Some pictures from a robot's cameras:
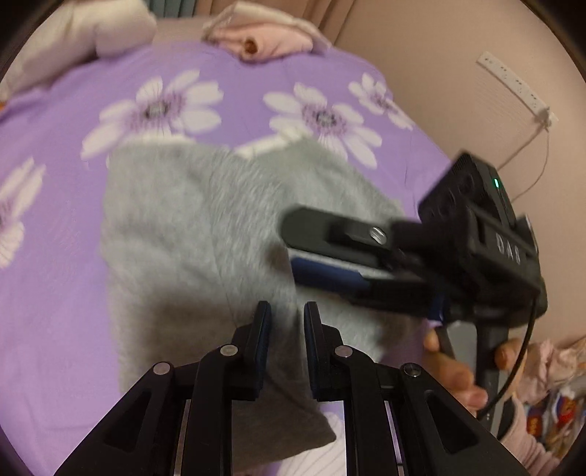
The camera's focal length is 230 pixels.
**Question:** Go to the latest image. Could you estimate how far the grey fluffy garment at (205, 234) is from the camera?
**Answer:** about 14.3 centimeters

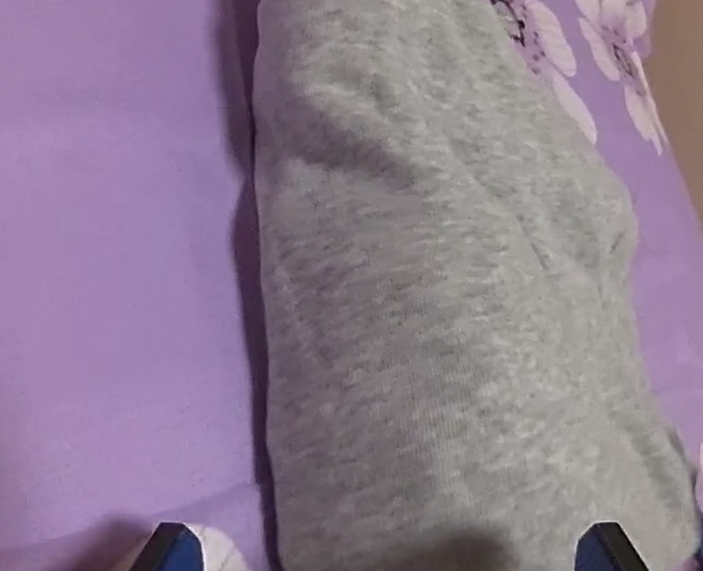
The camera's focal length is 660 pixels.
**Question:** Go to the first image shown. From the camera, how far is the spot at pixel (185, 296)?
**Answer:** about 13.2 centimeters

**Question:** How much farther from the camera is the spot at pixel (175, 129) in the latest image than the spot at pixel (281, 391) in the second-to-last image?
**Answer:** 4.4 centimeters

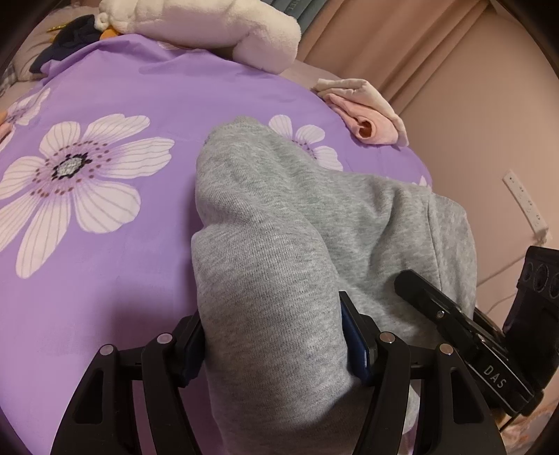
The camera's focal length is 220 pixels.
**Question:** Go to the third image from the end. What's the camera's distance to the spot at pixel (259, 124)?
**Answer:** about 28.9 centimeters

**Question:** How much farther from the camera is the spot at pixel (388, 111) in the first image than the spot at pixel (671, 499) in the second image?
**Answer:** 28.5 centimeters

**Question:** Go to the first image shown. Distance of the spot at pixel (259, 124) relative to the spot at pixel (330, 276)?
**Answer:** about 25.5 centimeters

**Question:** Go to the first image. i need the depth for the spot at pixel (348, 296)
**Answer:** about 15.5 centimeters

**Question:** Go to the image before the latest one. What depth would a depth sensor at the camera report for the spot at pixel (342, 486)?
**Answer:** about 13.9 centimeters

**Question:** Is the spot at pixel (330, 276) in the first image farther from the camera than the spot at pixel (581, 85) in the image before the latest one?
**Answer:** no

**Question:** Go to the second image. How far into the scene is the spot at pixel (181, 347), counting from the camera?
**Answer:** about 14.5 centimeters

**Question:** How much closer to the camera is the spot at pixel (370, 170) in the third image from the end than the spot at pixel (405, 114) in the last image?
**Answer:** 86.4 centimeters

